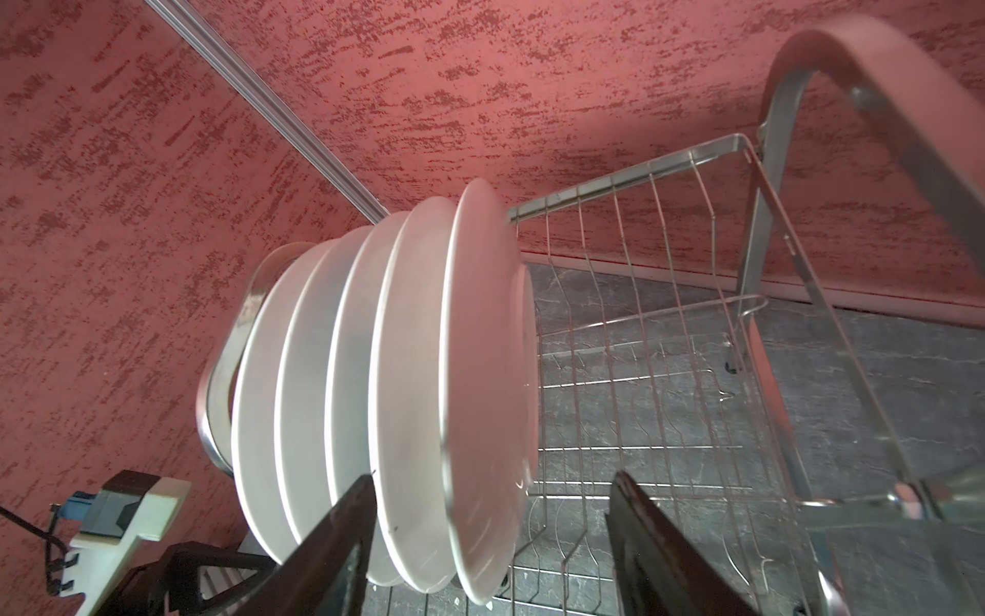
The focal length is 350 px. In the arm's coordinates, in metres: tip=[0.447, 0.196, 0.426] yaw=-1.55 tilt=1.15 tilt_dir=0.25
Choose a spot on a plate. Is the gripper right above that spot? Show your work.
Plate: at (405, 430)
Spot straight below the gripper: (651, 556)
Offset right in the picture ~ -0.028 m
Offset up in the picture ~ 0.019 m
Picture right, in the arm's axes = (cos(yaw), sin(yaw)) = (cos(-1.55), sin(-1.55)) = (0.021, -1.000)
Picture up, in the arm's axes = (-sin(yaw), cos(yaw)) = (1.000, 0.021)
Move = offset right * picture right + offset up * picture up = -0.028 * (0.021, -1.000) + 0.019 * (1.000, 0.021) = (0.018, 0.028) m
New position = tip + move = (0.447, 0.196) + (0.018, 0.028) = (0.465, 0.224) m
Length of the move = sqrt(0.018**2 + 0.028**2) = 0.033 m
Lined up (within 0.02 m)? 0.033 >= 0.02, so no
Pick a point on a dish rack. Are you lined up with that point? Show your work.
Dish rack: at (662, 401)
Spot straight below the gripper: (651, 556)
Offset right in the picture ~ 0.053 m
Offset up in the picture ~ 0.157 m
Picture right, in the arm's axes = (cos(yaw), sin(yaw)) = (cos(-1.55), sin(-1.55)) = (0.021, -1.000)
Picture up, in the arm's axes = (-sin(yaw), cos(yaw)) = (1.000, 0.021)
Move = offset right * picture right + offset up * picture up = 0.053 * (0.021, -1.000) + 0.157 * (1.000, 0.021) = (0.158, -0.050) m
New position = tip + move = (0.447, 0.196) + (0.158, -0.050) = (0.605, 0.146) m
Length of the move = sqrt(0.158**2 + (-0.050)**2) = 0.166 m
Lined up (within 0.02 m)? 0.166 >= 0.02, so no
